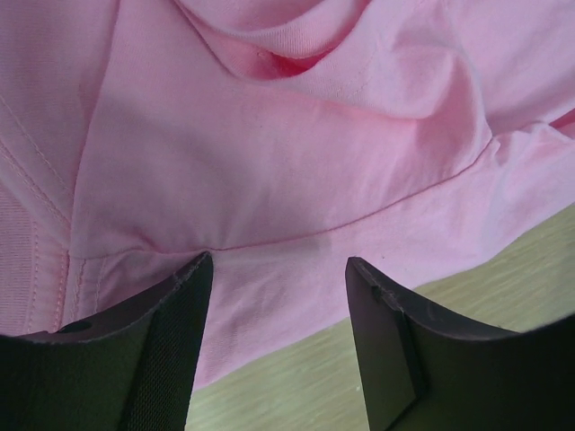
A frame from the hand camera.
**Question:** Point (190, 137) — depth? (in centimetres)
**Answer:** 13.5 centimetres

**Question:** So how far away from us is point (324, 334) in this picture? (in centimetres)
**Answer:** 20.8 centimetres

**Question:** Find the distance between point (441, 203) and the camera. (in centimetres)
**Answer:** 21.1 centimetres

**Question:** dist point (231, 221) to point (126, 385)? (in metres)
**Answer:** 0.092 metres

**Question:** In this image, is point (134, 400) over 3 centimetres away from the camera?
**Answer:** Yes

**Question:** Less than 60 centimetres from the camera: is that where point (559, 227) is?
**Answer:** Yes

